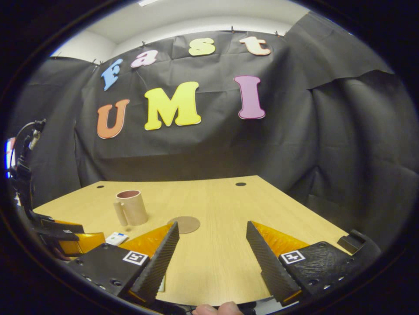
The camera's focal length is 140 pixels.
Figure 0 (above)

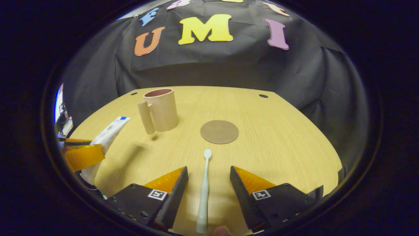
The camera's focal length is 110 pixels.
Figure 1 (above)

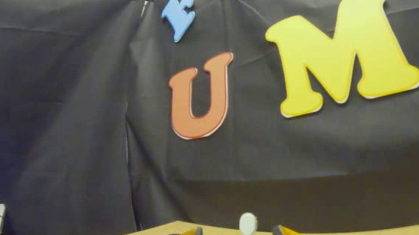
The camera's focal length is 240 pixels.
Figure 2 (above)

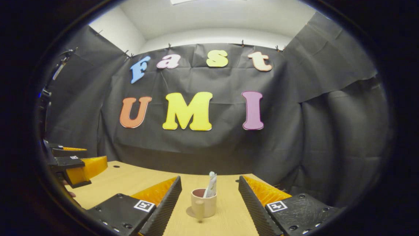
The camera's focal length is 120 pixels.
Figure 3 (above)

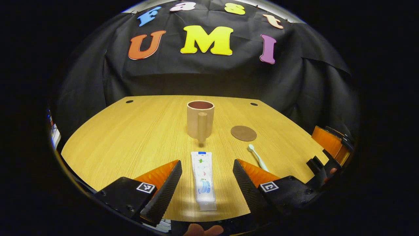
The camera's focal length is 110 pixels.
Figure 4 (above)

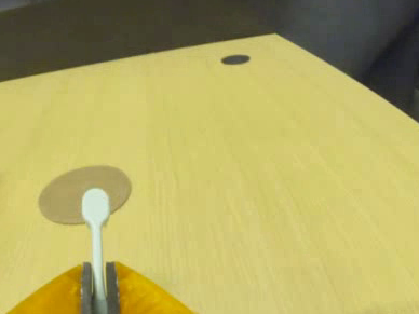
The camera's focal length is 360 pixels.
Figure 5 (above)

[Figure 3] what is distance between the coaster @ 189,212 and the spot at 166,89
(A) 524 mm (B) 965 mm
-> B
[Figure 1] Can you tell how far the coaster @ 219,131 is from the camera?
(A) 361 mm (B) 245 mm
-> B
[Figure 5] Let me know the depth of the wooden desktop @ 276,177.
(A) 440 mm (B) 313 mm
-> B
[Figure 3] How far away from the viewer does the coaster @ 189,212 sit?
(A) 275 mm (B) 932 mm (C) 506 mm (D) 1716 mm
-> A
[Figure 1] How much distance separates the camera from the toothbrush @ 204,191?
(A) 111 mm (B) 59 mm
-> A
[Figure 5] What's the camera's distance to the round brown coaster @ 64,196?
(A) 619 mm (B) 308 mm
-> B
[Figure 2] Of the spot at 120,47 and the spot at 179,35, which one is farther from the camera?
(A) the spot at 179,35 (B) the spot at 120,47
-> B
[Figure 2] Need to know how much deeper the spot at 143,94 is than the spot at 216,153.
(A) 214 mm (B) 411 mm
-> B
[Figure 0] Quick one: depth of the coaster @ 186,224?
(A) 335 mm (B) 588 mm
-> A
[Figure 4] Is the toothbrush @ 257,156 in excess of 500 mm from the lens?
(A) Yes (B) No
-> B
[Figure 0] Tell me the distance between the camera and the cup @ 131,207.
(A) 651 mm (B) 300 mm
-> B
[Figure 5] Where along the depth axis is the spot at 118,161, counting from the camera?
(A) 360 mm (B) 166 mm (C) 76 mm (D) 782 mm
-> A
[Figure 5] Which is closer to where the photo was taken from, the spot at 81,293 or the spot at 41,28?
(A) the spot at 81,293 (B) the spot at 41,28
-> A
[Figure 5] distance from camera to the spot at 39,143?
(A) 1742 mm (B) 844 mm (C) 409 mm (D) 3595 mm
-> C
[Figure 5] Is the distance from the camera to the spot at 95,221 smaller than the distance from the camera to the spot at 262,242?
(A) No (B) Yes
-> B
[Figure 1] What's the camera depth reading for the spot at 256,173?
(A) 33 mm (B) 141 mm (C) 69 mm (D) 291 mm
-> B
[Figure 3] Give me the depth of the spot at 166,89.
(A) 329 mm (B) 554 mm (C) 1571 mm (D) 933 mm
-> D
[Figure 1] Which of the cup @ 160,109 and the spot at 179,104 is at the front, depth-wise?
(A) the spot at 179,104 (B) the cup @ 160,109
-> B
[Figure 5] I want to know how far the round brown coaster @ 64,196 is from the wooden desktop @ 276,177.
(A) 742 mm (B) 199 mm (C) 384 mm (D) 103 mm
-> B
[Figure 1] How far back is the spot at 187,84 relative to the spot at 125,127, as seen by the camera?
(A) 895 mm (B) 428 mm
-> B
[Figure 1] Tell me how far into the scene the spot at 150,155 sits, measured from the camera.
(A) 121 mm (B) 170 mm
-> B
